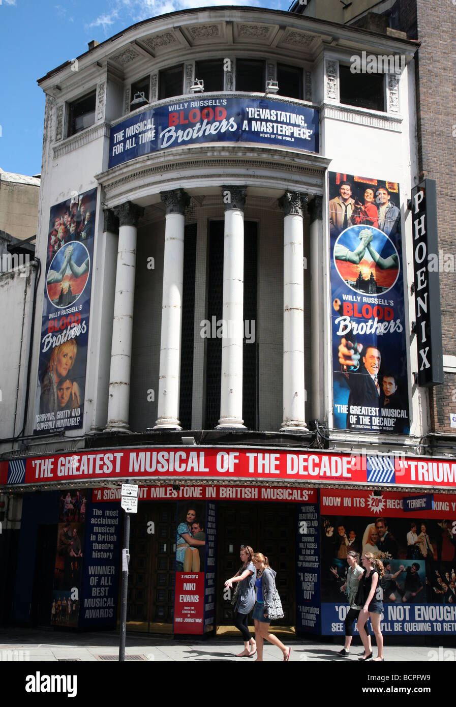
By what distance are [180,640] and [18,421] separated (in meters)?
8.89

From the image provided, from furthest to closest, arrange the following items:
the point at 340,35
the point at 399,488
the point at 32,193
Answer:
1. the point at 32,193
2. the point at 340,35
3. the point at 399,488

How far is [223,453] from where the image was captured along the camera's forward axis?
1605 centimetres

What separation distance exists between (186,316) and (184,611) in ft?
27.3

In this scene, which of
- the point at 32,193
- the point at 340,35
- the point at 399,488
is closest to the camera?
the point at 399,488

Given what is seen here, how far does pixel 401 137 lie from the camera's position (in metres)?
20.4

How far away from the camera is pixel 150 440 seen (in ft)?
58.1

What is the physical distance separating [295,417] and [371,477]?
239cm

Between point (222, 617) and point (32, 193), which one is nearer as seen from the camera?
point (222, 617)

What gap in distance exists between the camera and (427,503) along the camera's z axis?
55.3 ft

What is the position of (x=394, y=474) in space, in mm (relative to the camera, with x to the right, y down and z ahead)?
(3902, 2846, 16625)

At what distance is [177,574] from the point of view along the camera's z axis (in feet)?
55.9

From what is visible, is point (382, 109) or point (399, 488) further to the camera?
point (382, 109)

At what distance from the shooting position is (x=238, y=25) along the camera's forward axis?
64.0ft

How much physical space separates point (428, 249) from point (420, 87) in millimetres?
5446

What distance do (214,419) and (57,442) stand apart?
4526 mm

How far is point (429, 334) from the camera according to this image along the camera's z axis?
60.4ft

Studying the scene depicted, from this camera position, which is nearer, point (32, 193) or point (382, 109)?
point (382, 109)

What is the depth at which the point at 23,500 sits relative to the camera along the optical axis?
21344 millimetres

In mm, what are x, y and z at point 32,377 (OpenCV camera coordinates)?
(-6075, 734, 21984)

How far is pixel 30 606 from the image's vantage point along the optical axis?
19922 mm

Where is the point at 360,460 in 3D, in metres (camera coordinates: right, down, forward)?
(3.11, 2.50, 16.59)

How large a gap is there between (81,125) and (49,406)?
911cm
